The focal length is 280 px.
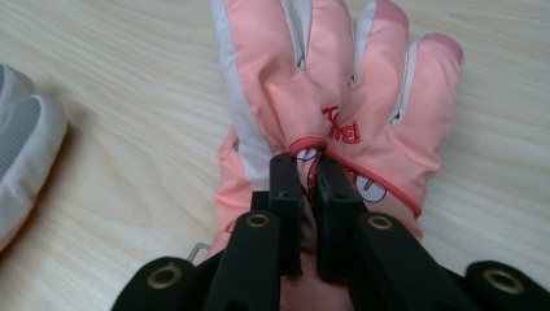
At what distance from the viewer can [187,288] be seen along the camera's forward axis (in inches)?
2.06

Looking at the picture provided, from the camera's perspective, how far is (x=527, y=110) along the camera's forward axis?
0.448ft

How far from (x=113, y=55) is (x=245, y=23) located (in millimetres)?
136

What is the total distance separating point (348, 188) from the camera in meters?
0.08

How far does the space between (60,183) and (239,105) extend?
0.12m

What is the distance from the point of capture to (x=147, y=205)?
0.14 metres

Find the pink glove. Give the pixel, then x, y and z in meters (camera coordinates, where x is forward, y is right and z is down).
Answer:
(337, 97), at (0.104, 0.023, -0.021)

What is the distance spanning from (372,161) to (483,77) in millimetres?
99

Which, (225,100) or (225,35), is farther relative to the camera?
(225,100)

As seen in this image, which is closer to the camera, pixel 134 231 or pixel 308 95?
pixel 308 95

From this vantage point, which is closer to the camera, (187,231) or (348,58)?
(348,58)

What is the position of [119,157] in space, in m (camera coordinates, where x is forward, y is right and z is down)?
(0.159, -0.088, 0.001)

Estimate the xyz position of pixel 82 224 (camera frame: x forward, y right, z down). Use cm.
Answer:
(14.5, -9.9, 3.6)

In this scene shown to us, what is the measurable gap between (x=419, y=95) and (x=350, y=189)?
0.05 m

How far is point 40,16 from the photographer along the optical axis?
0.741 ft

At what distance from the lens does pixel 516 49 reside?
5.95 inches

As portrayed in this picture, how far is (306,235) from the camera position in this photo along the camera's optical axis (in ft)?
0.29

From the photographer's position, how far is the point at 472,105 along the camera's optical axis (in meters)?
0.14
